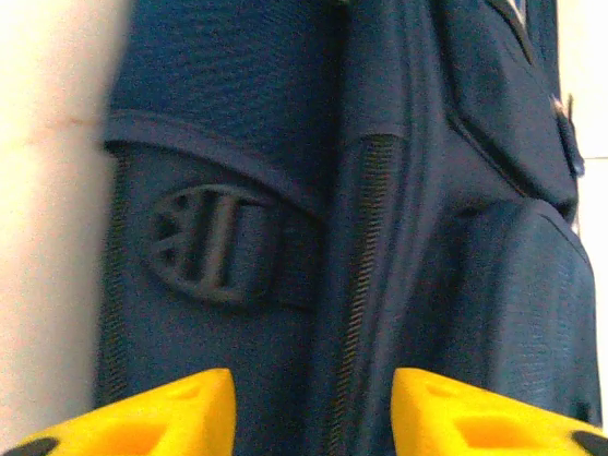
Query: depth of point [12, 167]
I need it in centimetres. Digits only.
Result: 13
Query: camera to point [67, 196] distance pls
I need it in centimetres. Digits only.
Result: 14
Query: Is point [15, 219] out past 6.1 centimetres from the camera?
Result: yes
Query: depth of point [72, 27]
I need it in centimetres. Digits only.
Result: 14
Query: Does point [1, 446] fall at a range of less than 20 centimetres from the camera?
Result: yes
